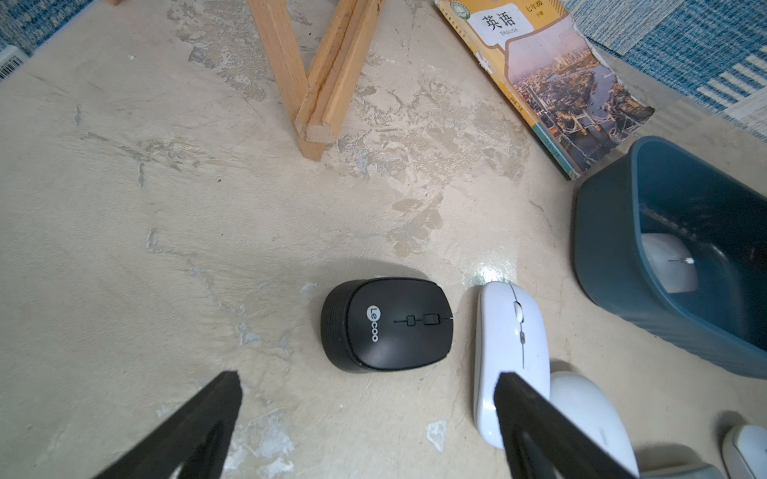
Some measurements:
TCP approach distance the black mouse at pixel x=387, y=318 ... 6.8 cm
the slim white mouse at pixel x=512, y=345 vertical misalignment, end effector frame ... 6.9 cm down
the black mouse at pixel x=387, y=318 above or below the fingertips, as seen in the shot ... Above
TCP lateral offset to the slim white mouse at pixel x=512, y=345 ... 10.3 cm right
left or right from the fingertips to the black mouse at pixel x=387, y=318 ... Right
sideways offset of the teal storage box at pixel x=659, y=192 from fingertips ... 30.2 cm right
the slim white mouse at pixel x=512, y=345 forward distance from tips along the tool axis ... 7.7 cm
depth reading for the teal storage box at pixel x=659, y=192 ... 28.0 cm
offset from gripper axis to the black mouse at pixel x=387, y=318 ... 1.0 cm right / 3.6 cm down
